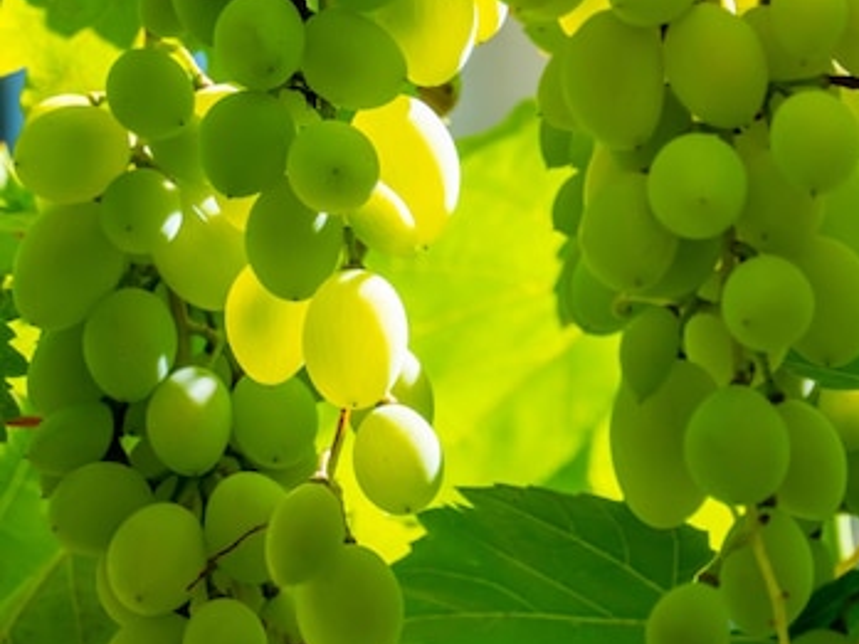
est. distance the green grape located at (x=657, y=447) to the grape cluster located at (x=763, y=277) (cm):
4
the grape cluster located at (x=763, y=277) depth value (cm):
44
